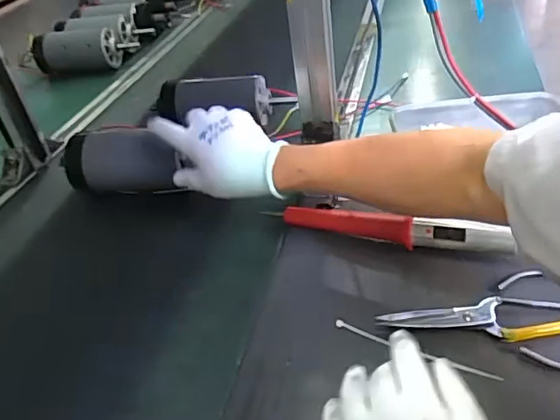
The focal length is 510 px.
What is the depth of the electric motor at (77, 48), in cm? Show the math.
Opposite edges: (34, 59), (124, 52)
True size ~ 18.5 cm
Size in the image = sqrt((124 - 34)**2 + (59 - 52)**2) = 90 px
Distance from the camera = focal length * true size / size in the image = 510 * 18.5 / 90 = 104.8 cm
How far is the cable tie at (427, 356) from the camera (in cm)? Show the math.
Opposite edges: (335, 322), (500, 381)
True size ~ 15.3 cm
Size in the image = sqrt((500 - 335)**2 + (381 - 322)**2) = 175 px
Distance from the camera = focal length * true size / size in the image = 510 * 15.3 / 175 = 44.6 cm
